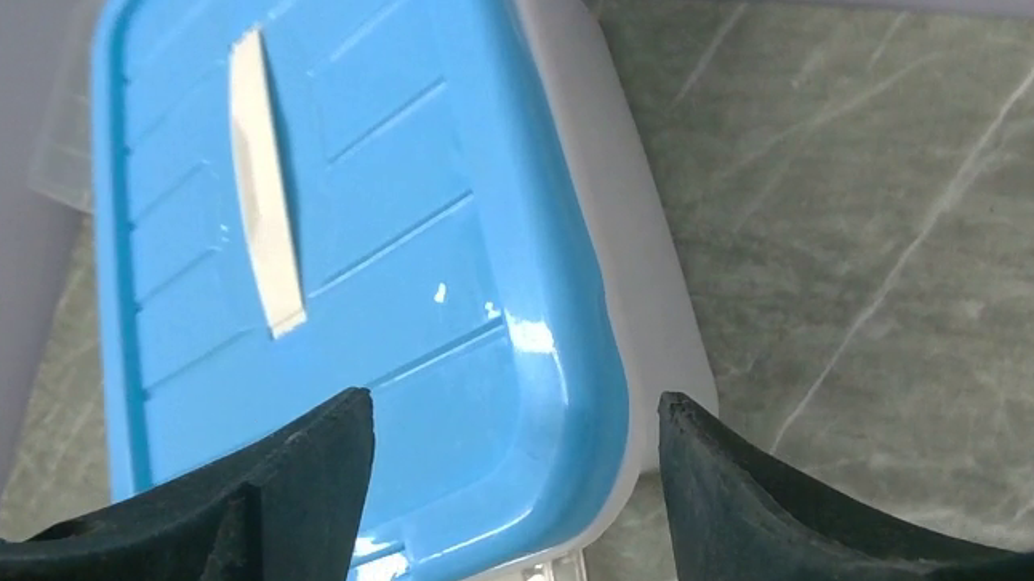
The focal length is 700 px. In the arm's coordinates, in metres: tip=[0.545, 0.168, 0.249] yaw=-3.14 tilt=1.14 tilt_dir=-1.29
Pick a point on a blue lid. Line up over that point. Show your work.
Blue lid: at (458, 320)
Spot straight below the gripper: (586, 411)
Error right in the picture ≈ -0.043 m
Error up in the picture ≈ 0.027 m
Picture right, in the arm's axes = (cos(yaw), sin(yaw)) = (cos(-3.14), sin(-3.14)) = (-1.000, -0.002)
Picture up, in the arm's axes = (-sin(yaw), cos(yaw)) = (0.002, -1.000)
Move = error right × picture right + error up × picture up = -0.043 × (-1.000, -0.002) + 0.027 × (0.002, -1.000) = (0.043, -0.027) m
New position = tip + move = (0.545, 0.168) + (0.043, -0.027) = (0.588, 0.141) m
Distance to move = √(0.043² + (-0.027)²) = 0.051 m
Lined up before moving (within 0.02 m)? 0.051 ≥ 0.02, so no
